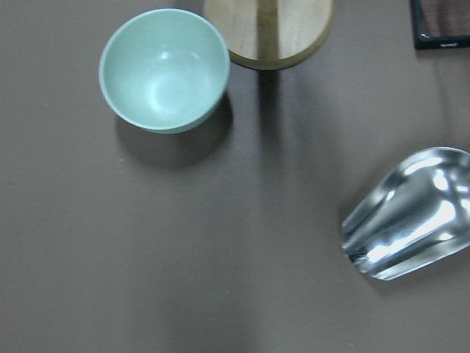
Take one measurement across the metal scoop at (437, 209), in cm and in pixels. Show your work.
Real size ≈ 10.0 cm
Endpoints: (413, 155), (457, 251)
Apparent size = √((457 − 413)² + (251 − 155)²) = 106 px
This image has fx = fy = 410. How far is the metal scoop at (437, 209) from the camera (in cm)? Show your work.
Distance from the camera = focal length × real size / apparent size = 410 × 10.0 / 106 = 38.7 cm
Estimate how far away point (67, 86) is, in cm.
49.1
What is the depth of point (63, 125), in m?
0.482
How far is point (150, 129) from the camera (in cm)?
41.9
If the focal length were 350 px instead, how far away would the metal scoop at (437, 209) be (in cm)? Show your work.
Distance from the camera = focal length × real size / apparent size = 350 × 10.0 / 106 = 33.0 cm
